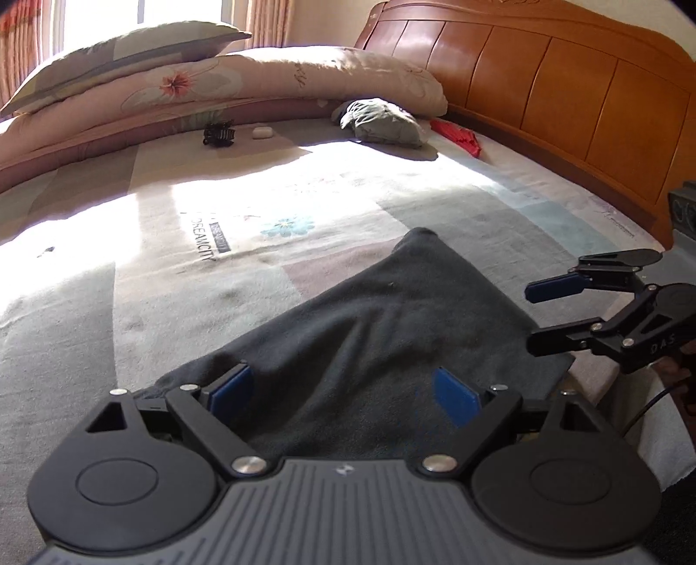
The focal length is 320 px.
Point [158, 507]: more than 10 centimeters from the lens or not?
no
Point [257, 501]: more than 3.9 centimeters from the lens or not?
yes
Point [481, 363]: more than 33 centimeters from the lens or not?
no
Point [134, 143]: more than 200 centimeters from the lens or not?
no
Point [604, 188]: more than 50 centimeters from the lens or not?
yes
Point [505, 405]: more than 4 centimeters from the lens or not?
yes
